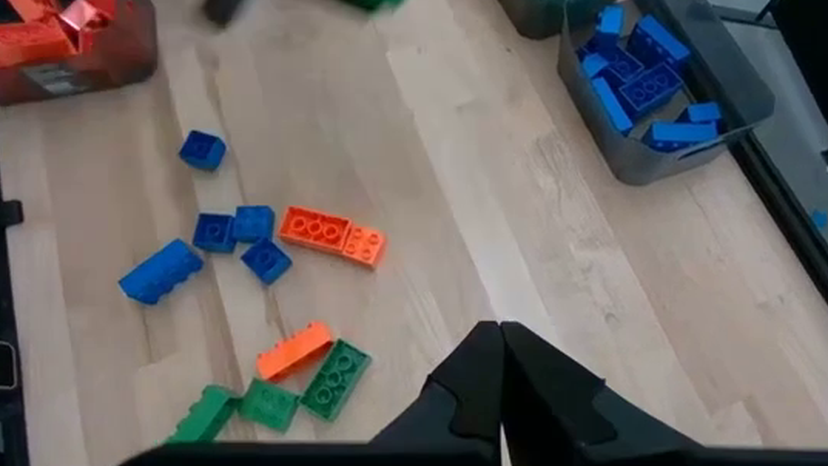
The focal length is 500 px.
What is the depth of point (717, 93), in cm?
50.4
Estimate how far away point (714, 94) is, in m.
0.508
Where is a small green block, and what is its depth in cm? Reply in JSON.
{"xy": [198, 428], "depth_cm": 40.3}
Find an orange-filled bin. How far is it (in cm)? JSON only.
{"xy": [74, 47], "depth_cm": 50.9}
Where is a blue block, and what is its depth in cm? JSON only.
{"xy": [173, 263], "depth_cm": 45.0}
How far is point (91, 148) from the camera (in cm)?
52.3
